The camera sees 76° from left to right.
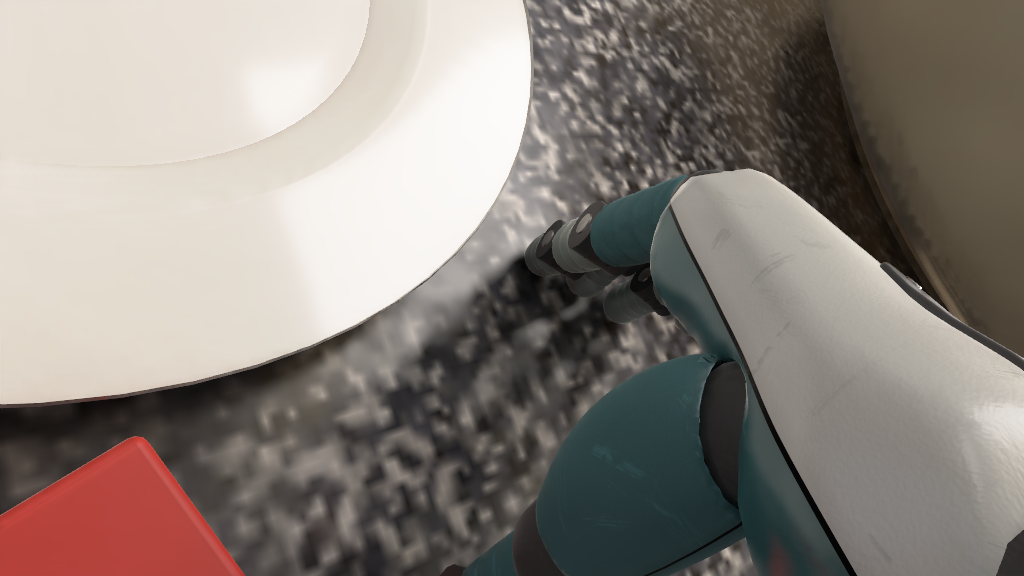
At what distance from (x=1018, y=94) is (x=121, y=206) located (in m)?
0.30

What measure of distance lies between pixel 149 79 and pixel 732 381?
0.16m

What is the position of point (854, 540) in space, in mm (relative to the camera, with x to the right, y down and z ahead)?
(36, 27, 69)

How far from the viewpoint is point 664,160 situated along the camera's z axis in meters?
0.30

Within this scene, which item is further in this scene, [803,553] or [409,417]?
[409,417]

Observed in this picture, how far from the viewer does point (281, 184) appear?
170 millimetres

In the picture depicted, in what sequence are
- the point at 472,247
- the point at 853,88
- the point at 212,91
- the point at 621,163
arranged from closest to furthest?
the point at 212,91 → the point at 472,247 → the point at 621,163 → the point at 853,88

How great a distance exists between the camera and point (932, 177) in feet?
0.95

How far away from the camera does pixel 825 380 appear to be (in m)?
0.08

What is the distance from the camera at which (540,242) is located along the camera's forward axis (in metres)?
0.21

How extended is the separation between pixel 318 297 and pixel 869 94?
28.4 cm

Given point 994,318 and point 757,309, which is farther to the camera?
point 994,318

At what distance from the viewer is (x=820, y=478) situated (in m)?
0.07

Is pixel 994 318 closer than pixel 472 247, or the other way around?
pixel 472 247

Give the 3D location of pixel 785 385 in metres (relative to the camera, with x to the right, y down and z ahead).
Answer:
(0.035, 0.013, 0.085)

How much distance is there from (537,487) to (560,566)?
0.275ft

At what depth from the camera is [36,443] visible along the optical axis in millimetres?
134

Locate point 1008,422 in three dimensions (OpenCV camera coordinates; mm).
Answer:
(52, 14, 69)

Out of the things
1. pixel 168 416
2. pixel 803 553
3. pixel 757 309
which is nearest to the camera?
pixel 803 553

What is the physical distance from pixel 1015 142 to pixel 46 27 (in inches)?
12.55

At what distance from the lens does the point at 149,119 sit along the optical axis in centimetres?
16.7

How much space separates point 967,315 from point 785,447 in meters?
0.29

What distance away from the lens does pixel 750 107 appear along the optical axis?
36.6 centimetres
